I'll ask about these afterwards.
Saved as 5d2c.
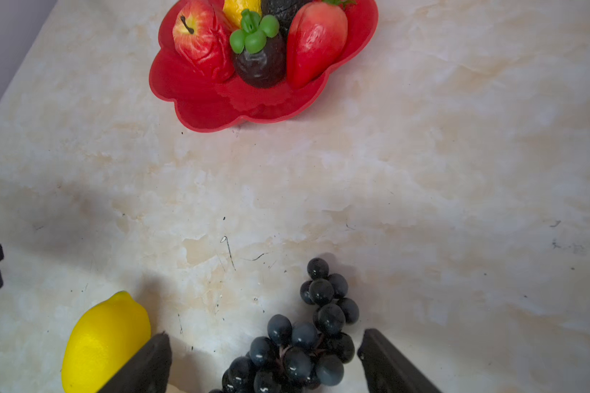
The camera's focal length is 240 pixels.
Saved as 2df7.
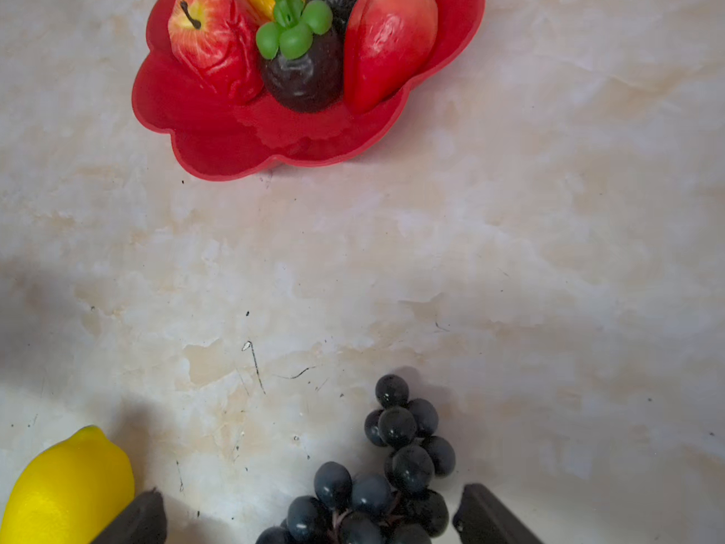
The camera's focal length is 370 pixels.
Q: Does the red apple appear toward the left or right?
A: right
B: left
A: B
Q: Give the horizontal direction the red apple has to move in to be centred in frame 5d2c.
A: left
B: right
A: B
